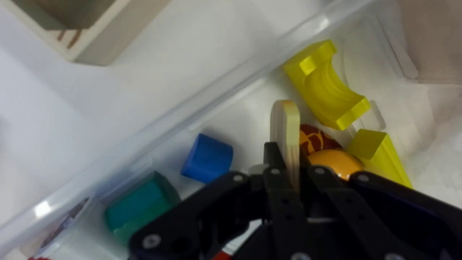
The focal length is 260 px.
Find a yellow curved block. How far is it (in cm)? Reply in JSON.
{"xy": [337, 105], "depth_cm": 20.0}
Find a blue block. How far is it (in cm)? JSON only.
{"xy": [207, 164], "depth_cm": 18.2}
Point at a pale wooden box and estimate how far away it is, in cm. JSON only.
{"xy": [85, 42], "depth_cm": 12.9}
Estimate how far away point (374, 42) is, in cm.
22.1
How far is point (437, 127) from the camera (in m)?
0.246
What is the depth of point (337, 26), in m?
0.213
